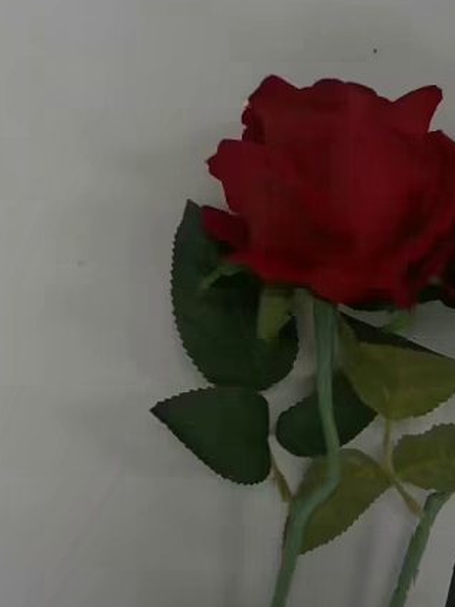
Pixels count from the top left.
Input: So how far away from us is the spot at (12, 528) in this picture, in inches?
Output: Somewhere near 8.4 in.
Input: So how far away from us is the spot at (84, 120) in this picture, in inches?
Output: Somewhere near 7.8 in.
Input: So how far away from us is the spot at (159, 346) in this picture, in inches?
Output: Somewhere near 8.4 in.
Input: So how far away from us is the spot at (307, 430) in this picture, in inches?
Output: Somewhere near 8.7 in.
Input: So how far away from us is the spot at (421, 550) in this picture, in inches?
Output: Somewhere near 9.2 in.
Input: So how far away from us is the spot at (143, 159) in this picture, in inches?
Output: Somewhere near 8.0 in.
